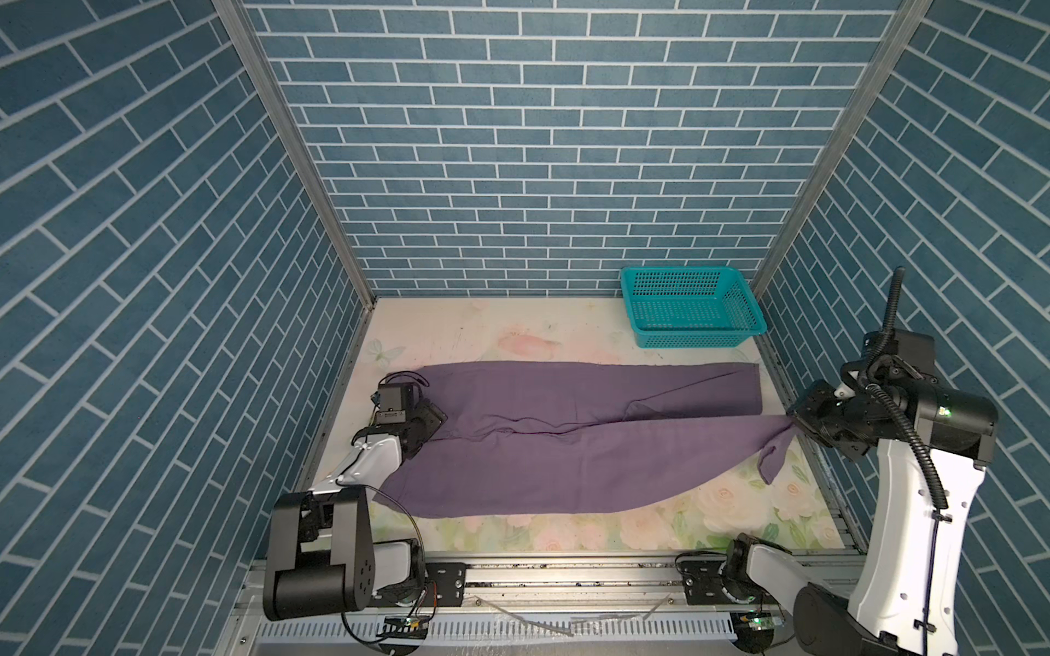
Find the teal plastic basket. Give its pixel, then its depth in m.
(708, 307), 1.218 m
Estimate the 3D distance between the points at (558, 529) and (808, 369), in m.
0.738
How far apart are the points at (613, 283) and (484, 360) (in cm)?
45.8
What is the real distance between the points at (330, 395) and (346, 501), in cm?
71.5
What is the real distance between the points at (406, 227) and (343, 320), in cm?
32.0
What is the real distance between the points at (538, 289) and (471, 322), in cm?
23.3
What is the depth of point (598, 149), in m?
0.916
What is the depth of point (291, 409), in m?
0.896
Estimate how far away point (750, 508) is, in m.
0.854
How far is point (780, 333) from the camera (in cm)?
115.1
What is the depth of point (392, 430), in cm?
65.5
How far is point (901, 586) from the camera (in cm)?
36.1
